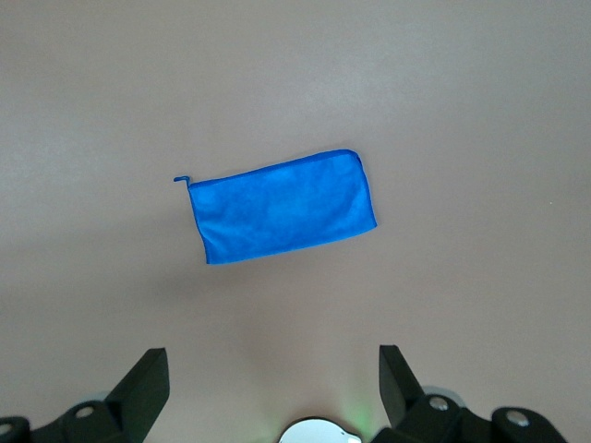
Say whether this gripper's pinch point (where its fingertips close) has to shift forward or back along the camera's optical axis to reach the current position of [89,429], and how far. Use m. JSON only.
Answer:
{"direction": "back", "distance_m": 0.068}

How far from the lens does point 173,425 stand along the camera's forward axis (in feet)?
2.325

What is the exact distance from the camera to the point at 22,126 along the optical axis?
22.57 inches

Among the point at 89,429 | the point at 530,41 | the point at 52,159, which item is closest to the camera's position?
the point at 89,429

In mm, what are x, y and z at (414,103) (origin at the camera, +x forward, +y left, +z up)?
(560, -183, 188)

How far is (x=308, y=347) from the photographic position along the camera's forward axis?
0.665 m

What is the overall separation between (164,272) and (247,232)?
0.167 metres

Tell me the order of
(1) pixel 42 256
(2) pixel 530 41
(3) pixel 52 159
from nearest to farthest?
(2) pixel 530 41 < (3) pixel 52 159 < (1) pixel 42 256

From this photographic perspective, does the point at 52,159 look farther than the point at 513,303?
No

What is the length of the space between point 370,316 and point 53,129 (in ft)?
2.046

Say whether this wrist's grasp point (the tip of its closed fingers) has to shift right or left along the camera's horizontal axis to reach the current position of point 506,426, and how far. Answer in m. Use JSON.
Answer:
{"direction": "right", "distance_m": 0.065}

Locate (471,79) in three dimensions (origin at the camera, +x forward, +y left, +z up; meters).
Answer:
(0.551, -0.270, 0.223)

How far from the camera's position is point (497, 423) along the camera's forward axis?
0.095 meters

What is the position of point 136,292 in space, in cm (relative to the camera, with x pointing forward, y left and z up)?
(64.0, 29.1, -12.5)

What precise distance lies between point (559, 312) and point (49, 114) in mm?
940

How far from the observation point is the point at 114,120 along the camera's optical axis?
570mm

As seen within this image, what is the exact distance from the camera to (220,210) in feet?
1.974

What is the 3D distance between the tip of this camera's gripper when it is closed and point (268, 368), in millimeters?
558

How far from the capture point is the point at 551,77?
54.9 centimetres

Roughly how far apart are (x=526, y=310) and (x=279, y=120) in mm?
555

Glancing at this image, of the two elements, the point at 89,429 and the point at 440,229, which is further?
the point at 440,229

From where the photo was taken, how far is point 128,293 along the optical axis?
64.1cm

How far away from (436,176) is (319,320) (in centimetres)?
32.4

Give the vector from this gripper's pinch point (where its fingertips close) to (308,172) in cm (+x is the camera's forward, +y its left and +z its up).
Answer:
(42.0, -2.9, 14.3)

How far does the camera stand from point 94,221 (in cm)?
61.0

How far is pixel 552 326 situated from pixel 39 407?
0.996 metres

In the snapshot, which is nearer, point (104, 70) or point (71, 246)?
point (104, 70)
